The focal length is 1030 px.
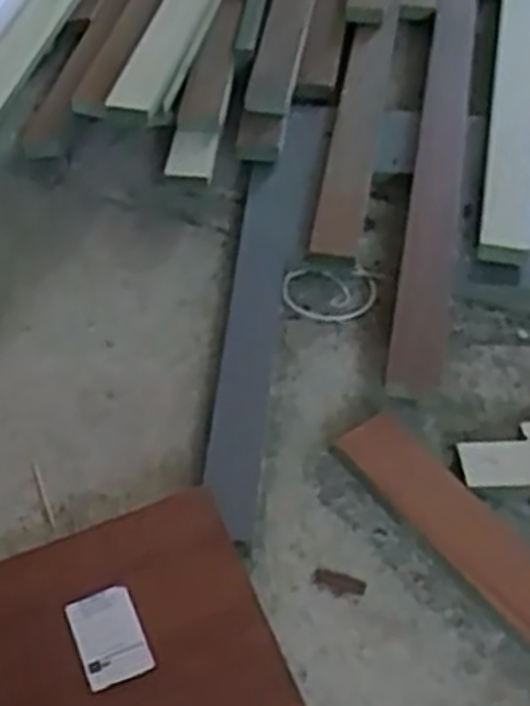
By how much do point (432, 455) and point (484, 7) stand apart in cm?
52.7

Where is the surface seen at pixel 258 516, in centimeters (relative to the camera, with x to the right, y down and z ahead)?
(-0.6, 11.2, 71.1)

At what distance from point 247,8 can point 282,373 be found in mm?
388

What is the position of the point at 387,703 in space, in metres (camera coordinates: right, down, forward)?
(0.072, 0.211, 0.636)

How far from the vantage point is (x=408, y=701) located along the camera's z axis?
637 mm

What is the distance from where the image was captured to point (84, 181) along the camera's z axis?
917mm

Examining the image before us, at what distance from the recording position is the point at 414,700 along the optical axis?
2.090 feet

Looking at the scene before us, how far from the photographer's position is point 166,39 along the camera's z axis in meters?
0.908

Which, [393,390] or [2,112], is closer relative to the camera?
[393,390]

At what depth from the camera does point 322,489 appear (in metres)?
0.729

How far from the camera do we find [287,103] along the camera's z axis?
3.061ft

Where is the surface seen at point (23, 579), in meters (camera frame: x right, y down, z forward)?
(-0.156, 0.146, 0.656)

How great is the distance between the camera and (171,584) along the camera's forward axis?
646 mm

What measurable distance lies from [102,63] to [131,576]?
1.613 ft

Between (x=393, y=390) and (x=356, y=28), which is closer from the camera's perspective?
(x=393, y=390)

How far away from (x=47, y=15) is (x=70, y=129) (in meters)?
0.165

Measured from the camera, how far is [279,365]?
0.797 metres

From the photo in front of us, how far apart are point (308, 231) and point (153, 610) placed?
1.181 feet

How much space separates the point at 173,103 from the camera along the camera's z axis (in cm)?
89.6

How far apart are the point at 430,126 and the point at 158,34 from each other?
25.6 centimetres
